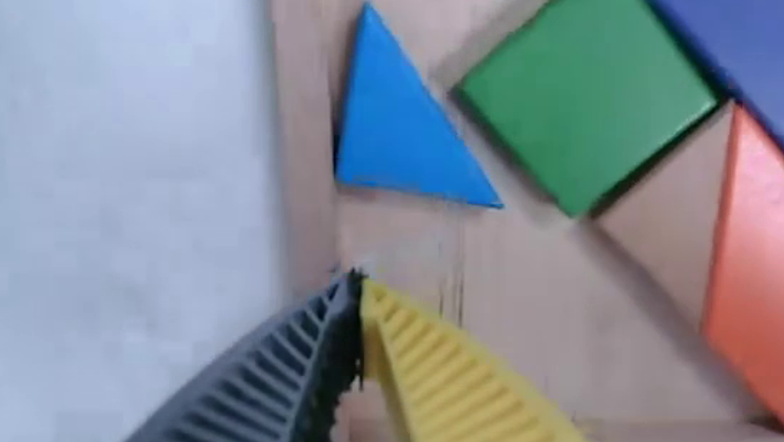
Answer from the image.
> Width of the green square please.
0.036 m.
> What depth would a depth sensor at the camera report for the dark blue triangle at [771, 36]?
0.119 m.
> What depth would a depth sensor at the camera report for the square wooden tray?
0.127 m.
